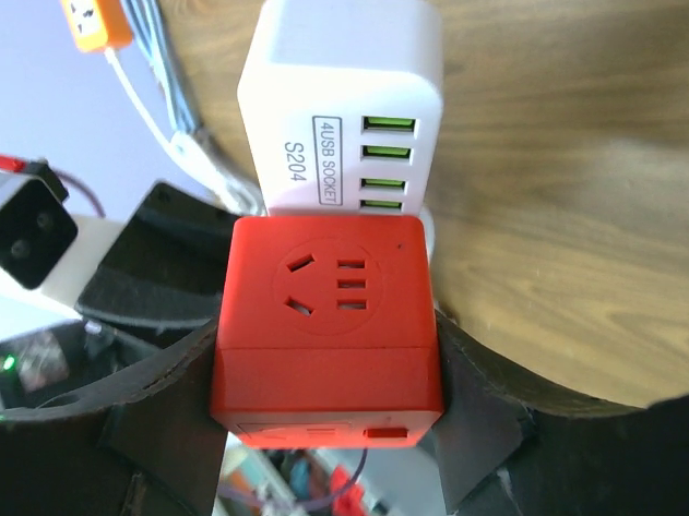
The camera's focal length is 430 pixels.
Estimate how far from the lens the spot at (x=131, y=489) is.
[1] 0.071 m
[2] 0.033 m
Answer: [1]
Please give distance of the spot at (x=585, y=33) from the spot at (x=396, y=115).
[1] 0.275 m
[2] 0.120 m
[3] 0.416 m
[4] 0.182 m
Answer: [2]
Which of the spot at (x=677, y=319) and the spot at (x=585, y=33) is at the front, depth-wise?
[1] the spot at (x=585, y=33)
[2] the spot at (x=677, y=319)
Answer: [1]
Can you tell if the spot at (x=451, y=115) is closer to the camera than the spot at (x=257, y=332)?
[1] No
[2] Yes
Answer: [1]
